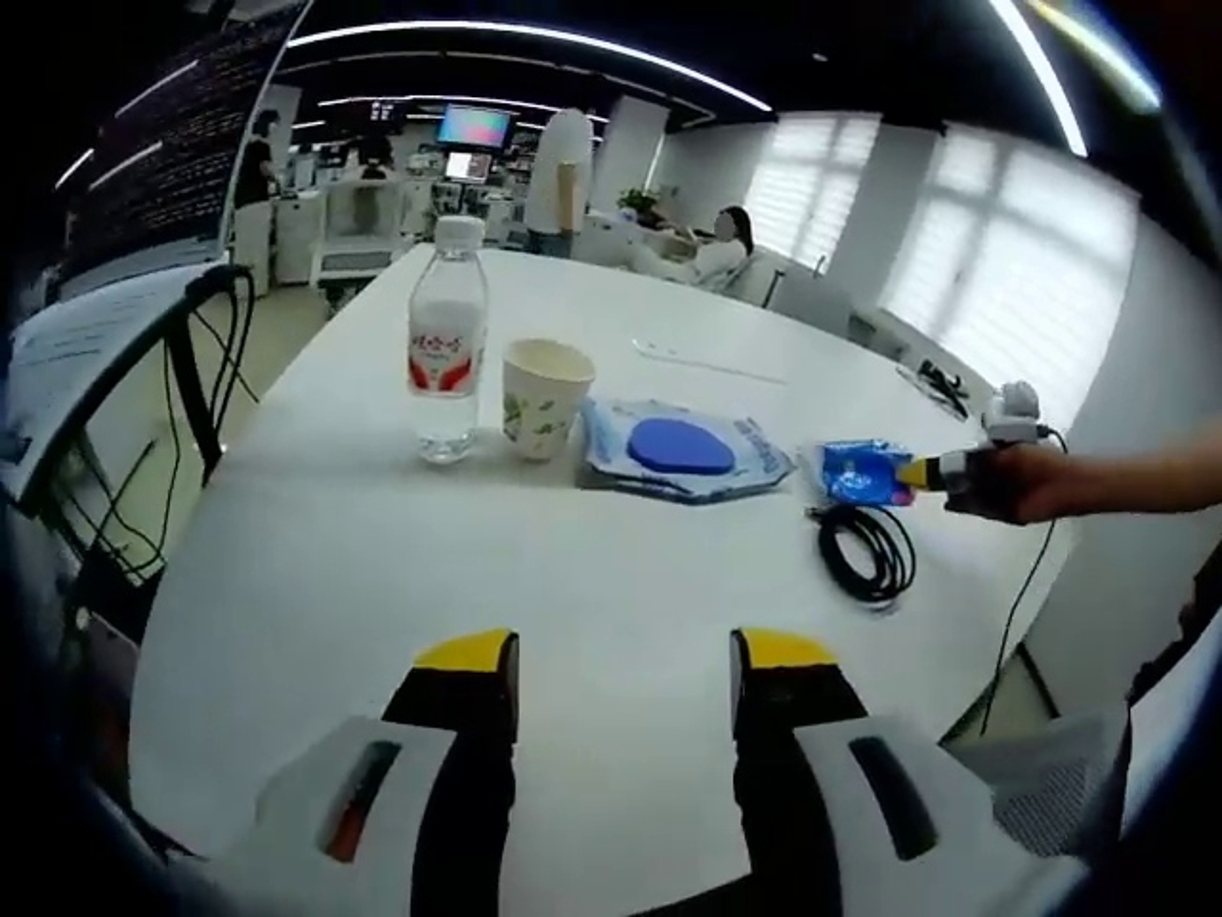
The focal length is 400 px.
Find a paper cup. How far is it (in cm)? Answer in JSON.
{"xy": [537, 392], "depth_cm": 27.6}
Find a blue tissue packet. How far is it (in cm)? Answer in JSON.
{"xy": [736, 467], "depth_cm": 38.7}
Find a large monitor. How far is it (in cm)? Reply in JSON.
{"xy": [464, 125], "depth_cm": 212.6}
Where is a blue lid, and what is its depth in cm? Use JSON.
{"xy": [673, 447], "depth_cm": 37.4}
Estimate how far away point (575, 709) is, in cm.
17.8
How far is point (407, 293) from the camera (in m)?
0.56
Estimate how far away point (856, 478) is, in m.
0.40
